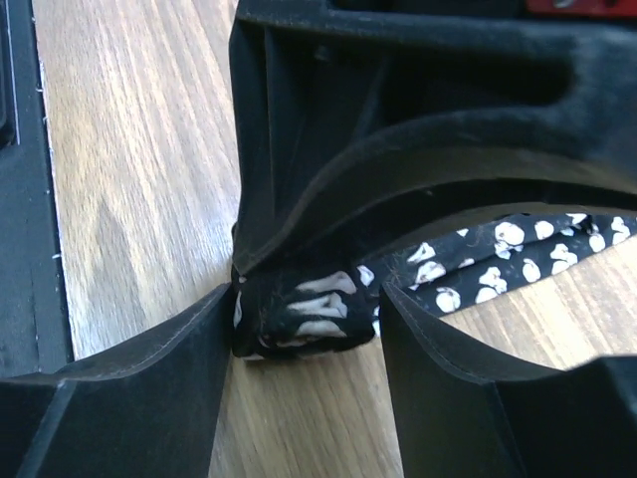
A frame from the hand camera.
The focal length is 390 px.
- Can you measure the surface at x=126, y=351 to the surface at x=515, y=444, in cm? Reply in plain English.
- ~7.7 cm
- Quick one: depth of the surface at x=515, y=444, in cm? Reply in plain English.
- Depth: 5.3 cm.
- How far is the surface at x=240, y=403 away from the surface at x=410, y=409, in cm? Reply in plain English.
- Somewhere around 6.7 cm.
